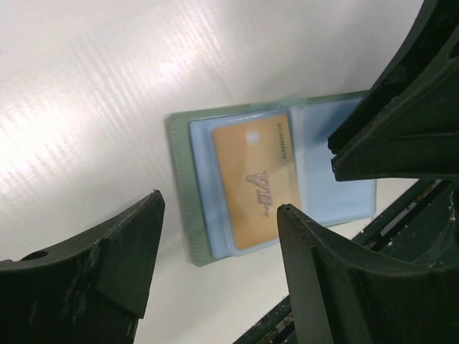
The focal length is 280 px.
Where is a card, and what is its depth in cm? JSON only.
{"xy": [254, 150], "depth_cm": 18.9}
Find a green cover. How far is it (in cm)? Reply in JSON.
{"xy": [177, 122], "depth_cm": 17.6}
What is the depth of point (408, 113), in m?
0.13
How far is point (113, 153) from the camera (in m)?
0.17
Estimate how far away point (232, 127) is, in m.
0.18
